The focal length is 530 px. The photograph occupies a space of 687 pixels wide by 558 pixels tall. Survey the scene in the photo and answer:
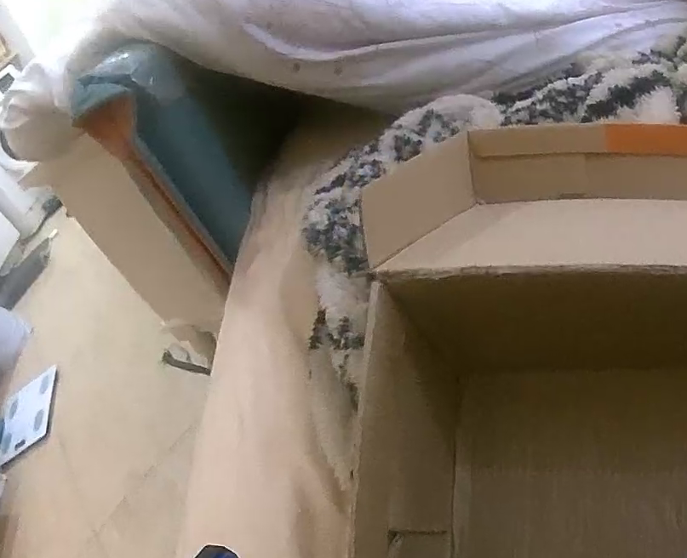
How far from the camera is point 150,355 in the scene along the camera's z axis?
1248 millimetres

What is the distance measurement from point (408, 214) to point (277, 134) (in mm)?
446

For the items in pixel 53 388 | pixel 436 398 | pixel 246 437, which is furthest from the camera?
pixel 53 388

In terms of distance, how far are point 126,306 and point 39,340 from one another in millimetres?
461

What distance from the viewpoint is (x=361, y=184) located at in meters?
0.367

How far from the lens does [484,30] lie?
0.434 meters

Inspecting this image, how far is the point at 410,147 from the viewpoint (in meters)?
0.385

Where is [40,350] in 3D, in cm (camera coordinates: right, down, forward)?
(-103.2, 17.2, 155.1)

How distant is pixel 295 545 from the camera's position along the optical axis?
0.268 metres

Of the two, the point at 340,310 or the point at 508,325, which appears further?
the point at 340,310

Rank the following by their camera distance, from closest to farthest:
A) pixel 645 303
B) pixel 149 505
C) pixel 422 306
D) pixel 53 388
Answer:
pixel 645 303, pixel 422 306, pixel 149 505, pixel 53 388

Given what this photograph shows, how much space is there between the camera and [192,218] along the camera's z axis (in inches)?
18.99

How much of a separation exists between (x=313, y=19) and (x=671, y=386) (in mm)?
382

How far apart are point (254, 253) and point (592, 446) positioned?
357 millimetres

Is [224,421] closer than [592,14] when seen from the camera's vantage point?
Yes

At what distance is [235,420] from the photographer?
357mm

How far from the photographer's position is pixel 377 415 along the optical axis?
0.160 meters

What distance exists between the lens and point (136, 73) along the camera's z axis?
39.8cm

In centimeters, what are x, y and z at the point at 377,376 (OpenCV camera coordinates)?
(1.1, 3.0, 16.2)

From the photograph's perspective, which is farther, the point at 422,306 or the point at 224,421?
the point at 224,421

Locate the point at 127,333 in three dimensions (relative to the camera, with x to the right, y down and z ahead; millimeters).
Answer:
(-599, 118, 1359)

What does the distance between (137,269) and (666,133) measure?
34.10 inches

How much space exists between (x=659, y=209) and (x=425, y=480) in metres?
0.178
